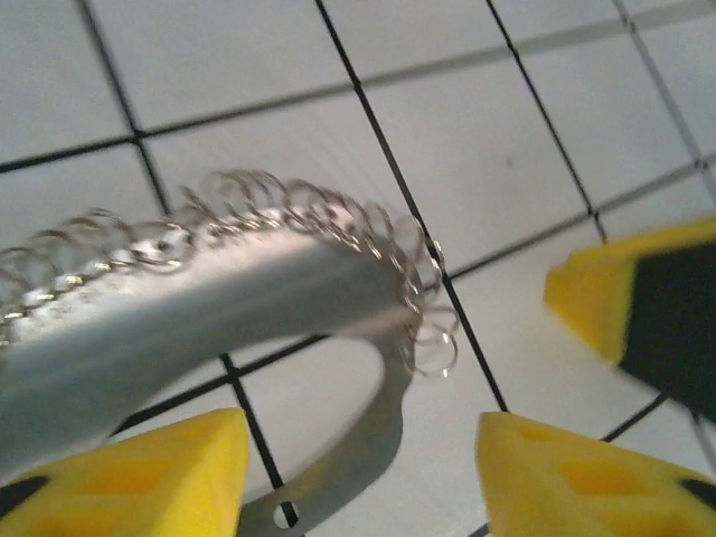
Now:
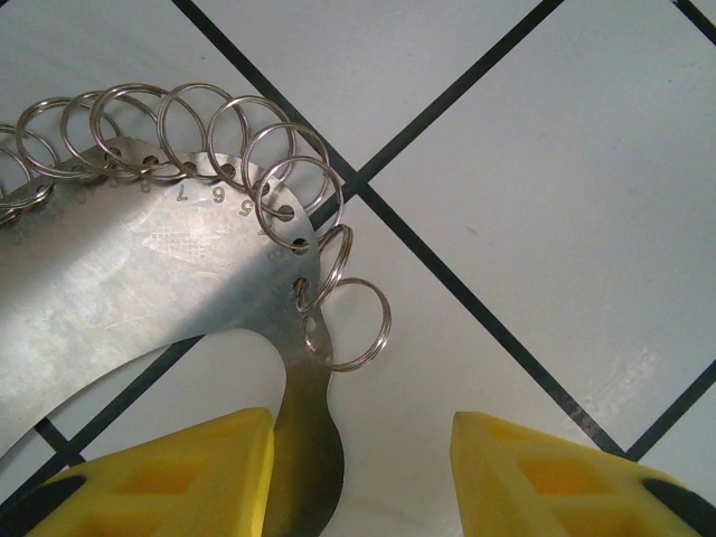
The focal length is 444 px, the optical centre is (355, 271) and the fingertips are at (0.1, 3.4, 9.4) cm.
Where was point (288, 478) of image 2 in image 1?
[347, 456]
